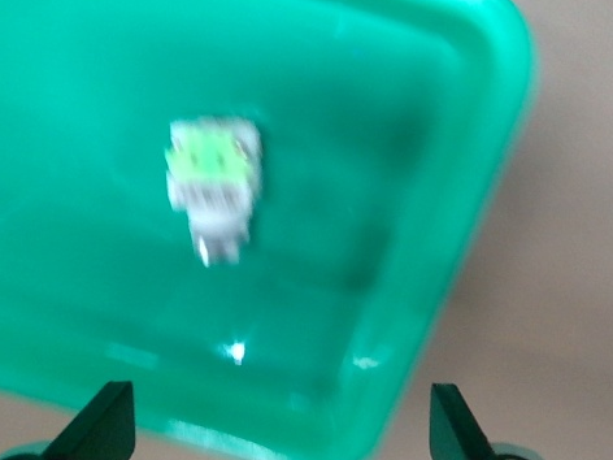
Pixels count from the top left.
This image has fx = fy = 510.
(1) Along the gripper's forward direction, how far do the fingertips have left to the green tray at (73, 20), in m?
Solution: approx. 0.08 meters
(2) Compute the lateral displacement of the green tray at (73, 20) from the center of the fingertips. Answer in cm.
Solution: 10 centimeters to the left
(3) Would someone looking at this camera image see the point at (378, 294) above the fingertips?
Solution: yes
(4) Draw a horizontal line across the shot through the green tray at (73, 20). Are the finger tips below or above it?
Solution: below
